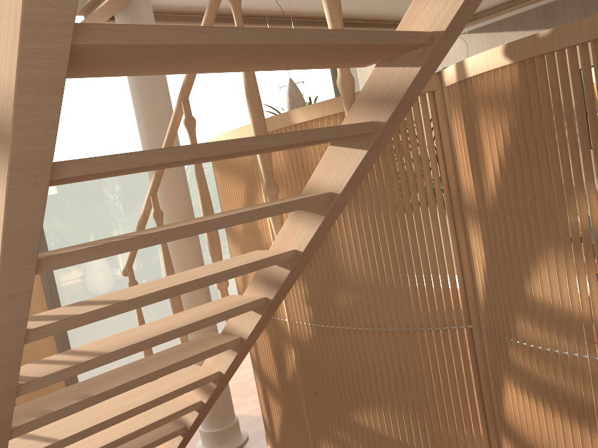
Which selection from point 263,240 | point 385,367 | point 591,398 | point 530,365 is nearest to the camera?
point 591,398

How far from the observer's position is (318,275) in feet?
6.81

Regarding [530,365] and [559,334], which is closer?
[559,334]

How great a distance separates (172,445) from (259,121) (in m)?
1.83

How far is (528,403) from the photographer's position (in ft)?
5.30

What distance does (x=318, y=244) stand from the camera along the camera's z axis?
6.14ft

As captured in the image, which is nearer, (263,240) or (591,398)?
(591,398)

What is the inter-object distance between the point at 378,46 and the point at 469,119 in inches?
17.9

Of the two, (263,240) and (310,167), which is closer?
(310,167)

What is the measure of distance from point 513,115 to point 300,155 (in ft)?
2.54

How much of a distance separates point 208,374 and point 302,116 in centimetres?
114

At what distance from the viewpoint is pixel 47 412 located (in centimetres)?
176

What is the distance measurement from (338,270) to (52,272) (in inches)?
120

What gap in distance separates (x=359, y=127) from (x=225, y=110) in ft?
13.5

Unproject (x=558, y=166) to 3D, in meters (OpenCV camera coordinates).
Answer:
(0.62, -0.14, 1.38)

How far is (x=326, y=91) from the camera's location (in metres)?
6.32

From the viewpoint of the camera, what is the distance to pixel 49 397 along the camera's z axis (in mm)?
1906

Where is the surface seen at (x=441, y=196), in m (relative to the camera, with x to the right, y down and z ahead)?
(0.44, -0.09, 1.78)

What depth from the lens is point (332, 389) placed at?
84.1 inches

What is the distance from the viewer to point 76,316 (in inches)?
55.3

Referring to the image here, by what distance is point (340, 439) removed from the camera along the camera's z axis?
2.15 metres

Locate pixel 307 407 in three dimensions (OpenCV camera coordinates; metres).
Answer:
(0.03, 0.73, 2.28)

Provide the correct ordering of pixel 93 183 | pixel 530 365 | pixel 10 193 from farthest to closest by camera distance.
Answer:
pixel 93 183, pixel 530 365, pixel 10 193
